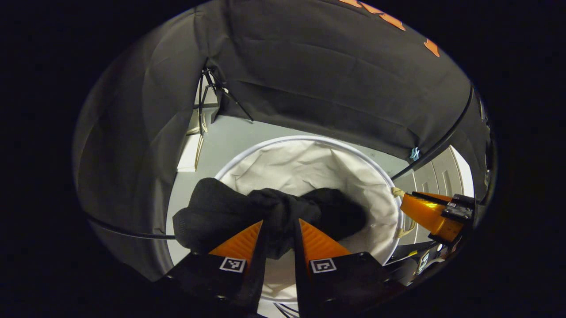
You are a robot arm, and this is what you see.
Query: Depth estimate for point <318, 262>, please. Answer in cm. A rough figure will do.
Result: 7 cm
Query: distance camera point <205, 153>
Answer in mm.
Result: 779 mm
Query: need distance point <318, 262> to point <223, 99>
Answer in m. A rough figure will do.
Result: 0.98 m
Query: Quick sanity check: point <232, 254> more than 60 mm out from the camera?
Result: yes
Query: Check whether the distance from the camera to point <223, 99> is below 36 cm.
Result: no
